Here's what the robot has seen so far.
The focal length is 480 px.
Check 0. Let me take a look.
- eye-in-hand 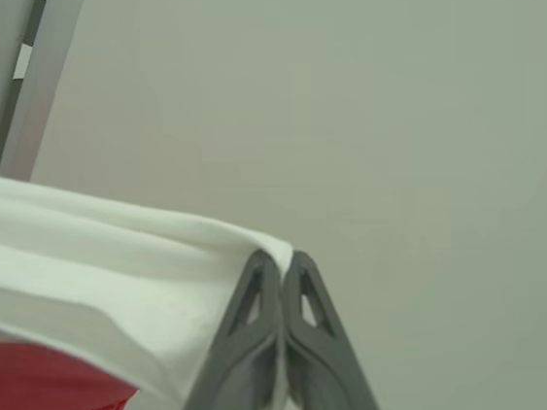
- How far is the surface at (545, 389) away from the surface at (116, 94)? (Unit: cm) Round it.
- Approximately 55 centimeters.
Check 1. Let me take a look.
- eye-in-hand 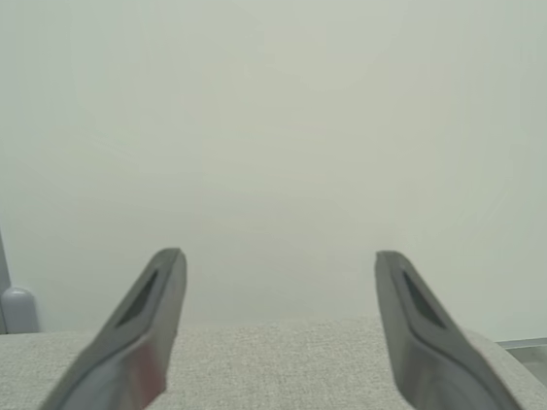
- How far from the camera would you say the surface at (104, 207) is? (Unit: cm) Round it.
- Approximately 62 centimeters.
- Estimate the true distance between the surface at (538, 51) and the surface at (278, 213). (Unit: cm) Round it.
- Approximately 41 centimeters.
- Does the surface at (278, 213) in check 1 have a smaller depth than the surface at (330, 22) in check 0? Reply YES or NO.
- NO.
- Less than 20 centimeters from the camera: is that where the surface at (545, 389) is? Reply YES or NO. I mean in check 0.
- NO.
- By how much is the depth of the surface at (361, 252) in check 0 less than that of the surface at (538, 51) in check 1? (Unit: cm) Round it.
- 16 centimeters.
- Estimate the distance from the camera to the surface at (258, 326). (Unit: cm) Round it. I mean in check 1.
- Approximately 41 centimeters.
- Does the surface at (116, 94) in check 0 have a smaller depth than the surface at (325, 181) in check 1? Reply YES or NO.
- YES.
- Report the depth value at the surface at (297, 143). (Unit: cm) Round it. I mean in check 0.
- Approximately 47 centimeters.
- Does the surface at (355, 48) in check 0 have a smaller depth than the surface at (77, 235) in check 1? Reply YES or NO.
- YES.
